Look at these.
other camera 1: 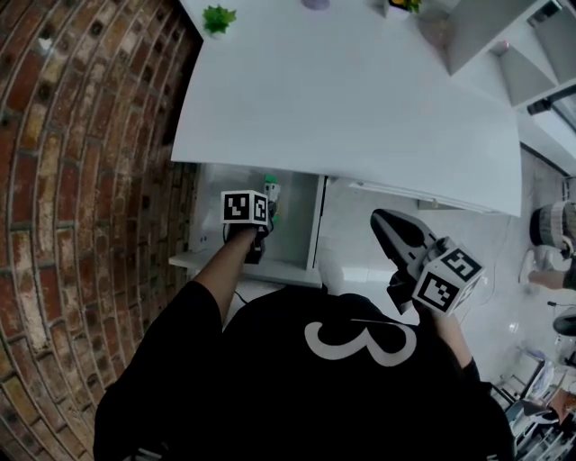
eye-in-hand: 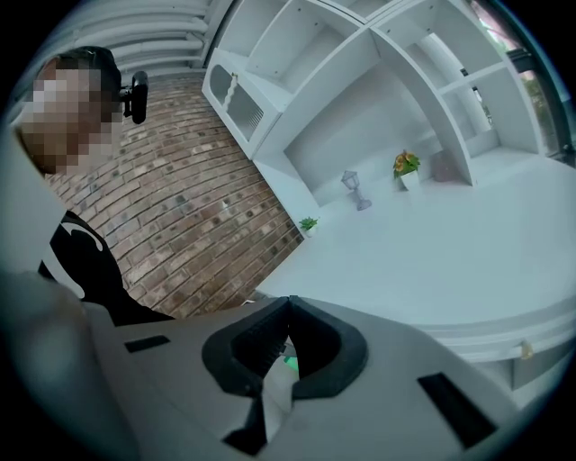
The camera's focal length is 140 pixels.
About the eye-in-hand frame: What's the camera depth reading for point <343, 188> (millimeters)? 726
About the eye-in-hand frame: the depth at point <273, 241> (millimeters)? 755
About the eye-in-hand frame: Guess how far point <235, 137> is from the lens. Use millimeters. 611
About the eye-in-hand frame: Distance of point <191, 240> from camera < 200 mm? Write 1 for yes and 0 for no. 0
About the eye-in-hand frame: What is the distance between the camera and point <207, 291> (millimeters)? 501
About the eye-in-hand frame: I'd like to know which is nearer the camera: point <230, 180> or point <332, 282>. point <332, 282>
